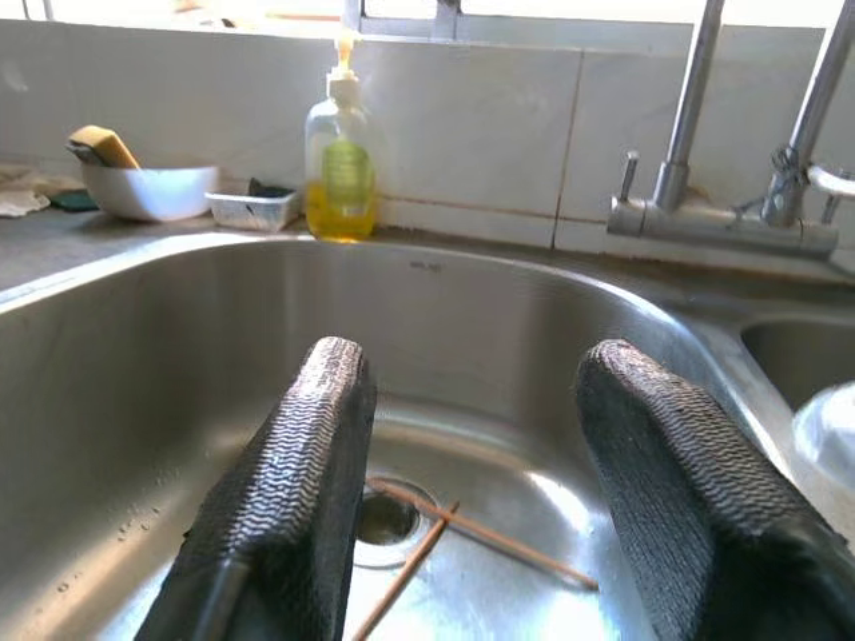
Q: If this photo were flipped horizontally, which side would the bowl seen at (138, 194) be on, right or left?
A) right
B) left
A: A) right
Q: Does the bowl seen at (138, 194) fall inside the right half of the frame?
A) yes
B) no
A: B) no
